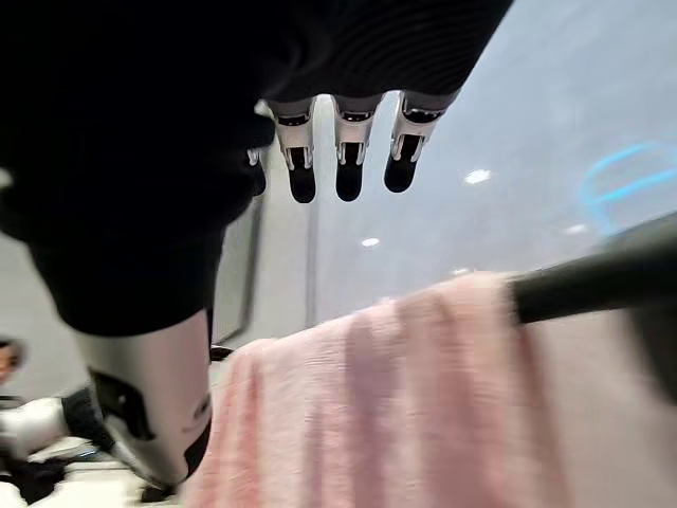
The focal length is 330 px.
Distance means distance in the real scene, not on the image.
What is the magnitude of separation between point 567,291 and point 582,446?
112mm

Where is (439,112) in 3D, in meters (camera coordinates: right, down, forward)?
(0.046, -0.063, 0.133)

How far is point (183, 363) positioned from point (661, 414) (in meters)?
0.18

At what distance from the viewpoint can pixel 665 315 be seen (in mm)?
95

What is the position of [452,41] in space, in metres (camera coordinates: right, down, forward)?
(0.029, -0.052, 0.076)

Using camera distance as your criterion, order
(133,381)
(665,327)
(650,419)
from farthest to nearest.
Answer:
(650,419), (665,327), (133,381)

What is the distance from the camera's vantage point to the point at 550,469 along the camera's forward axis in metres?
0.15

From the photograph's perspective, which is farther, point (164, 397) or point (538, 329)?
point (538, 329)

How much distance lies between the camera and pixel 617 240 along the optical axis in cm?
7.5

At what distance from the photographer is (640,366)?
0.380 feet

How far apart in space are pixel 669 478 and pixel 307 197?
197 millimetres

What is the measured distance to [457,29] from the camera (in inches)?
2.89

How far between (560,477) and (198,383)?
0.16 meters

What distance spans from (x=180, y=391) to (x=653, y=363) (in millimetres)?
136

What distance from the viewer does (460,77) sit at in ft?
0.30

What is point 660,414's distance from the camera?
0.14 metres

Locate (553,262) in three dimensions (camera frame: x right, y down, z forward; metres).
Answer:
(0.157, -0.005, 0.229)

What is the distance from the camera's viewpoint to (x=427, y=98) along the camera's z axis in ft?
0.36

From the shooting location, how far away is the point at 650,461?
13.3cm

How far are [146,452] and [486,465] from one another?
174mm

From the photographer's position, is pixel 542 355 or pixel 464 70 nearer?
pixel 464 70

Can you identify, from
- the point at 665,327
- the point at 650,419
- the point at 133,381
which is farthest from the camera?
the point at 650,419

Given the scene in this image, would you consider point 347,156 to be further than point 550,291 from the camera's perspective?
Yes
